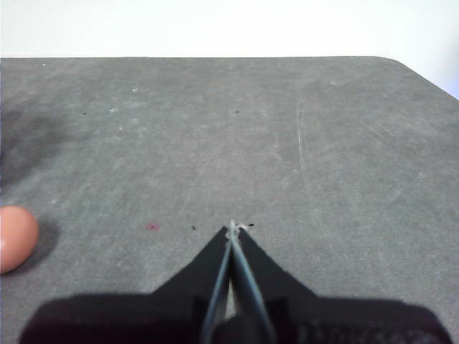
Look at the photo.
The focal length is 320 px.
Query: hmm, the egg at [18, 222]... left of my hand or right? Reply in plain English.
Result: For the egg at [18, 222], it's left.
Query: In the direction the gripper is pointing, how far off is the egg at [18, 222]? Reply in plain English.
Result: About 100 millimeters along the axis.
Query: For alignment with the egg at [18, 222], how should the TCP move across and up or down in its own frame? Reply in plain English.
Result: Move 164 millimeters left and 53 millimeters down.
